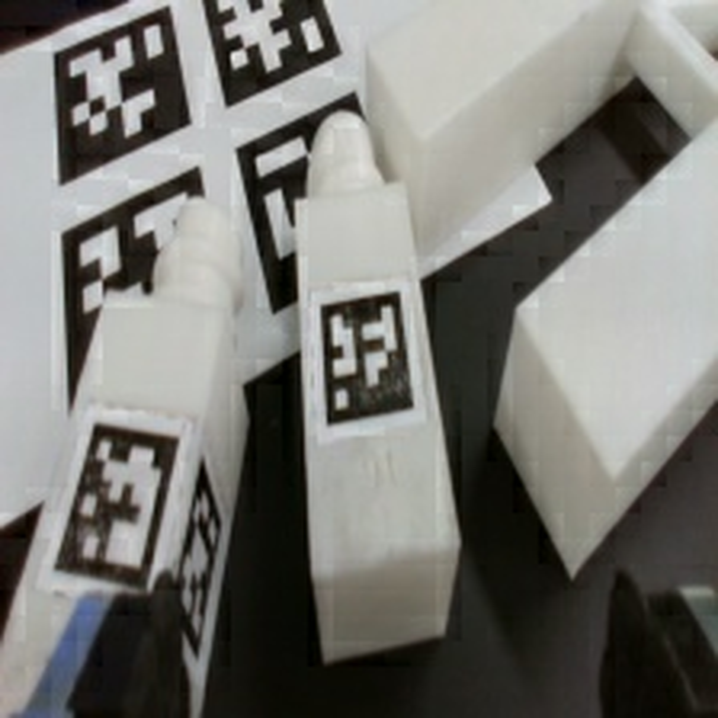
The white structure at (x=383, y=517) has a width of 0.029 metres.
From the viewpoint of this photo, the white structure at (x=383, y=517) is 0.104 metres away.
